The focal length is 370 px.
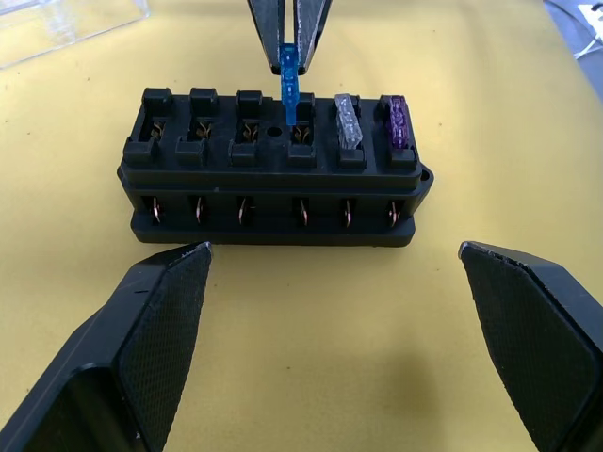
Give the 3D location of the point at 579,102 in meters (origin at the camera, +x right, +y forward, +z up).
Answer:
(0.130, 0.169, 0.056)

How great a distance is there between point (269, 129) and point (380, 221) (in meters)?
0.046

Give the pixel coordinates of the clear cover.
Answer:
[66,24]

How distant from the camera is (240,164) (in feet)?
0.351

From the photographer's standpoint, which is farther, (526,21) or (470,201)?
(526,21)

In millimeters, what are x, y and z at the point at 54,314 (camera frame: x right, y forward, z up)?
(-74, 109, -28)

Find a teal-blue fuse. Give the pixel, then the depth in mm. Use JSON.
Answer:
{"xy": [291, 84], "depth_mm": 102}

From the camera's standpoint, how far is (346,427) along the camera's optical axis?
9.5 cm

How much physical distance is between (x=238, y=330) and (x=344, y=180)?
0.054m

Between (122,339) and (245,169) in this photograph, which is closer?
(122,339)

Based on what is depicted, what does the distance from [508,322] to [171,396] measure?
71 millimetres

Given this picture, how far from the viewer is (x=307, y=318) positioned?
111 mm

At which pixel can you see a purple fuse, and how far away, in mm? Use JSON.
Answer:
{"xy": [397, 120], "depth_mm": 111}

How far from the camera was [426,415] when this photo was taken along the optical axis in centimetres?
9.6

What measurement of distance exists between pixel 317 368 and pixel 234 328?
27 mm

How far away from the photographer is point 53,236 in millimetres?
124

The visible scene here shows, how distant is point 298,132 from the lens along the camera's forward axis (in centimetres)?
11.7

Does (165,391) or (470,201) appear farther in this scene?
(470,201)

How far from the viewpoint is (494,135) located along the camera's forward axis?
0.155m

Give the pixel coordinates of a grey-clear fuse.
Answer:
[347, 120]

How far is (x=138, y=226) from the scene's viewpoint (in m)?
0.118
